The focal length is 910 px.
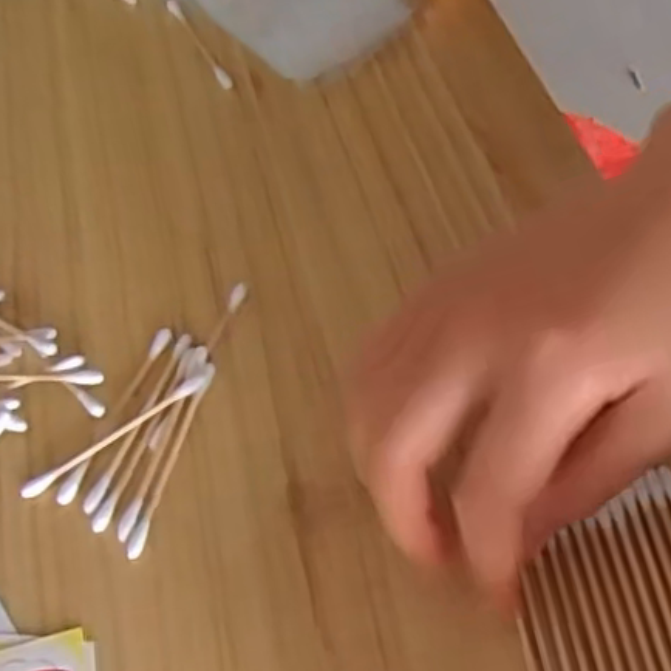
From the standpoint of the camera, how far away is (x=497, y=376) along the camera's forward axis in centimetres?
24.4

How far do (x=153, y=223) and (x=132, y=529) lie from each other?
13.2 centimetres

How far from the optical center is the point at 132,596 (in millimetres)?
284

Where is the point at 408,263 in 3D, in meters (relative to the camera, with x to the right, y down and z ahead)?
(0.028, -0.029, 0.356)

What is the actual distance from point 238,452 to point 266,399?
2.2cm

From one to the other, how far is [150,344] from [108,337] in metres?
0.016

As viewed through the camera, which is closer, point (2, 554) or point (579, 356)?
point (579, 356)

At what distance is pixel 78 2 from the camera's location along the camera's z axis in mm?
460

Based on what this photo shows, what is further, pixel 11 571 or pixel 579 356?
pixel 11 571

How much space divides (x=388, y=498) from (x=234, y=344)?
10.2cm

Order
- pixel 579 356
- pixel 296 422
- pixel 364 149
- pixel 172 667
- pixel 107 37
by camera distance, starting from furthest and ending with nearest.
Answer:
pixel 107 37
pixel 364 149
pixel 296 422
pixel 172 667
pixel 579 356

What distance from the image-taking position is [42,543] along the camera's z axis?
0.967 ft

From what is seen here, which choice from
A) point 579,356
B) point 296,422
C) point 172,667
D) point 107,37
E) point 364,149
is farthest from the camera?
point 107,37

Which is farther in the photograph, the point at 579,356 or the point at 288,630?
the point at 288,630

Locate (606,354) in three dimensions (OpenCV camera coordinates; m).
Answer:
(0.069, 0.004, 0.238)

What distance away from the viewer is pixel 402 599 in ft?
0.928

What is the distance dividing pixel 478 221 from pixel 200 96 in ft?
0.479

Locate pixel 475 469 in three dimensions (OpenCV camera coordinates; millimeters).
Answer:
(36, 34, 244)

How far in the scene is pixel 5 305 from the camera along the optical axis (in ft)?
1.113

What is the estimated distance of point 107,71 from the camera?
0.427m

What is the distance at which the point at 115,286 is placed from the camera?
0.349 metres

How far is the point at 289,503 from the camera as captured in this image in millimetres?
301
